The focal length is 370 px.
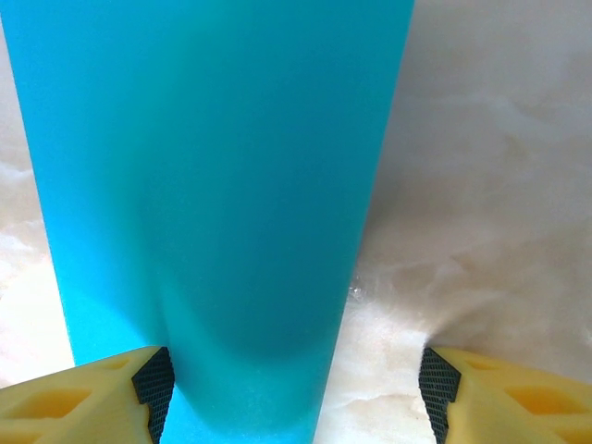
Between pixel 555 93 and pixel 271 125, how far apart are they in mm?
52

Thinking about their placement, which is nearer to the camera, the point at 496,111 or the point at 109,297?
the point at 496,111

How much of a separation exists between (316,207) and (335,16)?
3.7 cm

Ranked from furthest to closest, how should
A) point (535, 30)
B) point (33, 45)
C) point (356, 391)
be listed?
point (356, 391) → point (33, 45) → point (535, 30)

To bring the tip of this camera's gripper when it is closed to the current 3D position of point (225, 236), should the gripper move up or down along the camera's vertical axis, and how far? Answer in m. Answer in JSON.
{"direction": "up", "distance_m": 0.033}

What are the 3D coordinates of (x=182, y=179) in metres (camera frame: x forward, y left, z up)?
(0.085, 0.027, 0.011)

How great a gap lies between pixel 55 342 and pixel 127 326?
0.036m

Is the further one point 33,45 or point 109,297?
point 109,297

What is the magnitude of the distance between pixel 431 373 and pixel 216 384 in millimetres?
62

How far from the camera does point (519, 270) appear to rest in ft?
0.253

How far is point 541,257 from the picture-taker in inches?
2.95

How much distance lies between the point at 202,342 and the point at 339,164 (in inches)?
2.57

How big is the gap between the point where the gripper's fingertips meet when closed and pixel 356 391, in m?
0.021

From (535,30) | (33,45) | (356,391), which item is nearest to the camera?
(535,30)

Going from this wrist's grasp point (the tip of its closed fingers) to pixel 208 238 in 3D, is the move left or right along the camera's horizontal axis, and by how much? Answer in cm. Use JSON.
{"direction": "left", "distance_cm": 2.2}

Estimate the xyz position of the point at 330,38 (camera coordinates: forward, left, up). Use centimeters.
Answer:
(6.6, -0.6, 3.4)

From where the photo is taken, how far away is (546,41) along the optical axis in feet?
0.198

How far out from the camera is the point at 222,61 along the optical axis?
72 millimetres

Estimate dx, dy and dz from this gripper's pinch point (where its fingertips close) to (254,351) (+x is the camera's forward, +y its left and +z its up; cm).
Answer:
(0.8, 1.2, 0.0)

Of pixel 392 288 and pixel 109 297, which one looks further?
pixel 109 297

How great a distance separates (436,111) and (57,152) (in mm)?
89

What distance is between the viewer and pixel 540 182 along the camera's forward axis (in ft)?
0.227

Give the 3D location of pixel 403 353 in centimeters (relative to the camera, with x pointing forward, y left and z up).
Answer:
(9.3, -2.8, -3.3)

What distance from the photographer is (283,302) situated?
93 millimetres

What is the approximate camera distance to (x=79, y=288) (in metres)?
0.108

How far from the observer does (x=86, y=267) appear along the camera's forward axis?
104 mm

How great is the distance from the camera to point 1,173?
9.8 centimetres
